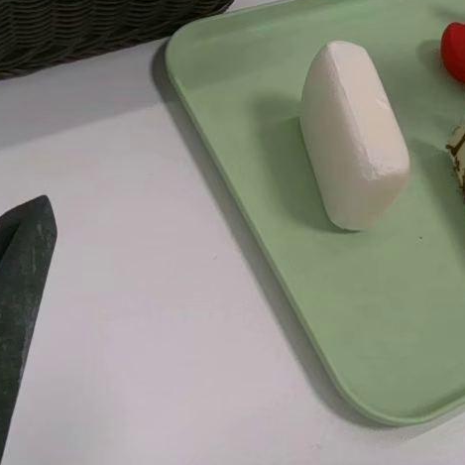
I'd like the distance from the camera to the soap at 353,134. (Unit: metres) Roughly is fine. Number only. 0.31
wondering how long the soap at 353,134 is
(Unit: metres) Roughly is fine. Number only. 0.09
